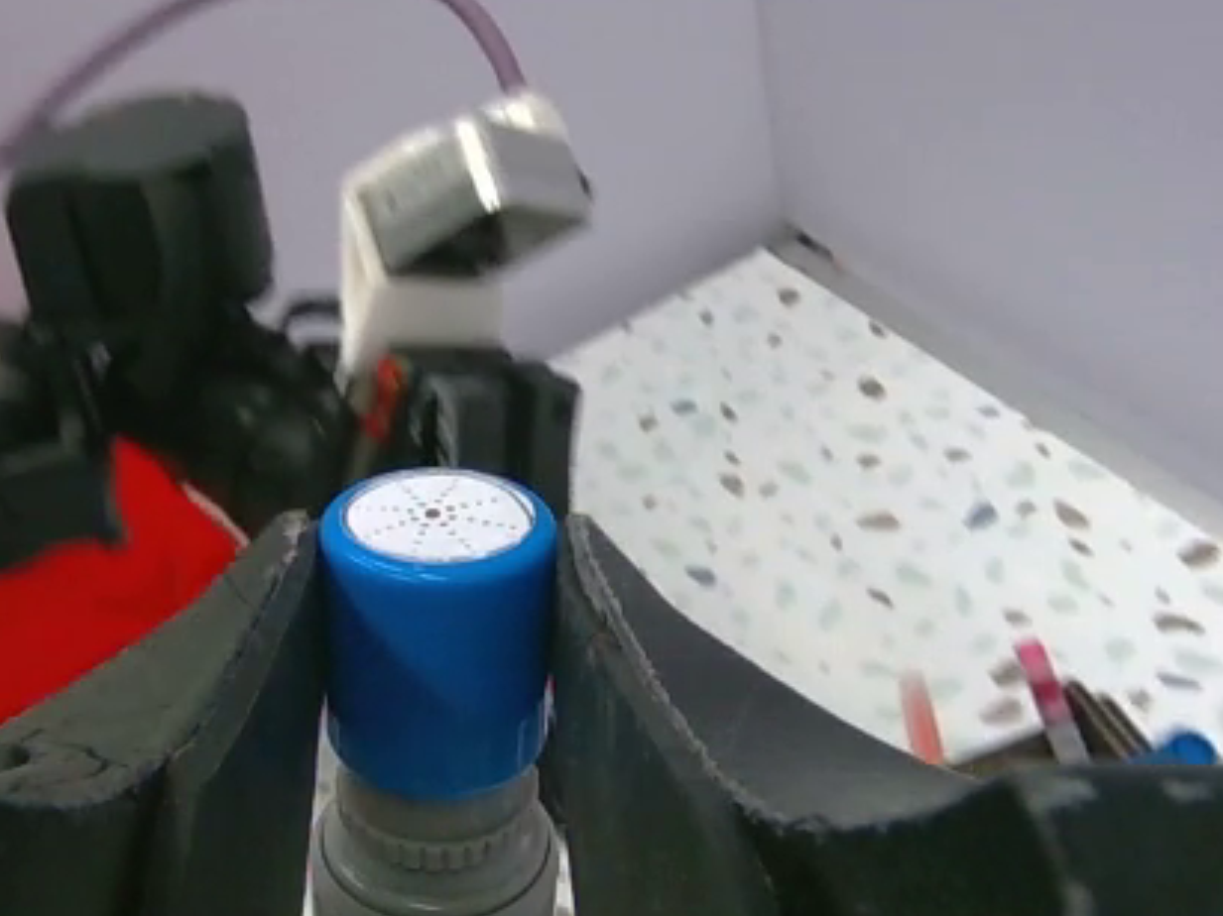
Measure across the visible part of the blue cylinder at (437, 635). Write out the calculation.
Real size ≈ 3.7 cm
Edge pixels: (437, 471), (437, 798)
Size in pixels = 798 - 471 = 327 px
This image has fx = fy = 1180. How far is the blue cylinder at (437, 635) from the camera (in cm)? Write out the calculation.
Distance = focal length * real size / size in pixels = 1180 * 3.7 / 327 = 13.4 cm
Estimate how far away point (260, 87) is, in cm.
70.0
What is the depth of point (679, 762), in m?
0.072
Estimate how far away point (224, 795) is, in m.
0.075
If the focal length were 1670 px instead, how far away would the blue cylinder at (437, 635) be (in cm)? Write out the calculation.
Distance = focal length * real size / size in pixels = 1670 * 3.7 / 327 = 18.9 cm
